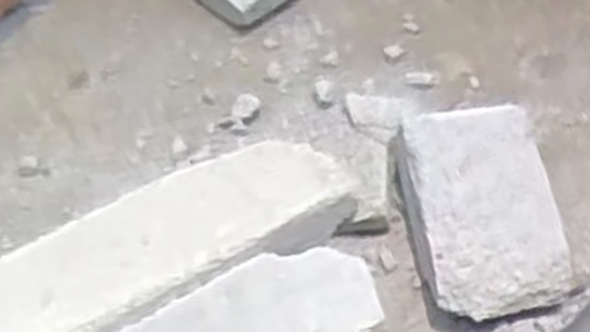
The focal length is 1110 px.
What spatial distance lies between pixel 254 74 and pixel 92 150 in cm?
11.7

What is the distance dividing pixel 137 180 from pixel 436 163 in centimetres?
19.7

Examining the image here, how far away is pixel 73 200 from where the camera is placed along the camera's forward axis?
0.708 m

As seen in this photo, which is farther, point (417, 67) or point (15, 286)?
point (417, 67)

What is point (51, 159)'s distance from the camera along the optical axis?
73.4 centimetres

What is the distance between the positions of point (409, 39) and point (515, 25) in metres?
0.074

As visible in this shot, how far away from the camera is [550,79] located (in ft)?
2.392

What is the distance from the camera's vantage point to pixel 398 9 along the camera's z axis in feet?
2.589

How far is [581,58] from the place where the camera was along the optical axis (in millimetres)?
738

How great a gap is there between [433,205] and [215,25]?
25.2 centimetres

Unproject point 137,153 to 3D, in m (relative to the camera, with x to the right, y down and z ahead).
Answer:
(-0.101, -0.008, 0.723)

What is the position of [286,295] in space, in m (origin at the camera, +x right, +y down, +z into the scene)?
(-0.004, 0.059, 0.505)

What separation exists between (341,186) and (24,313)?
0.159 meters

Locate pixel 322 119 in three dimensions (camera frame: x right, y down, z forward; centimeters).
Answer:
(1.8, -3.0, 72.1)

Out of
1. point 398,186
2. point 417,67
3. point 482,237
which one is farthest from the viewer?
point 417,67

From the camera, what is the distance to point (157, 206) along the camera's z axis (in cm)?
55.3

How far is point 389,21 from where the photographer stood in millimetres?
784

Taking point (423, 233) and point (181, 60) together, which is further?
point (181, 60)

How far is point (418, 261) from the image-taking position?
0.631m

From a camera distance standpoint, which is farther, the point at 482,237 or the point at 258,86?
the point at 258,86

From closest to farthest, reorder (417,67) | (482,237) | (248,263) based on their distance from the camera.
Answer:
(248,263)
(482,237)
(417,67)

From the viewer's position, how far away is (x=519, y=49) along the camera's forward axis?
2.489ft

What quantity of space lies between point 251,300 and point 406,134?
184 mm
